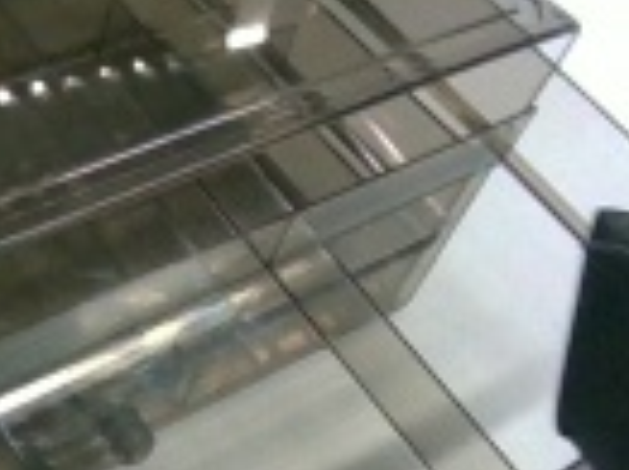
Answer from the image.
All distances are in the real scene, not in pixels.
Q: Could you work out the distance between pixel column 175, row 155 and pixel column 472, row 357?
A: 15.5 cm
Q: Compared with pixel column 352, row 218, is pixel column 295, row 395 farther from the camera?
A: Yes
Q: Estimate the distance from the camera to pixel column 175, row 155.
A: 17.8 cm
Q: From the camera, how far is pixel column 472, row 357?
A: 30.9 cm
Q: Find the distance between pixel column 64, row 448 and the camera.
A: 22.4 cm
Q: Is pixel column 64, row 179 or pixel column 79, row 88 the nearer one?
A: Pixel column 64, row 179
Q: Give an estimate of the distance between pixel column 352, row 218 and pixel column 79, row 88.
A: 10.8 cm
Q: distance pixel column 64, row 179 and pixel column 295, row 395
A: 12.9 cm
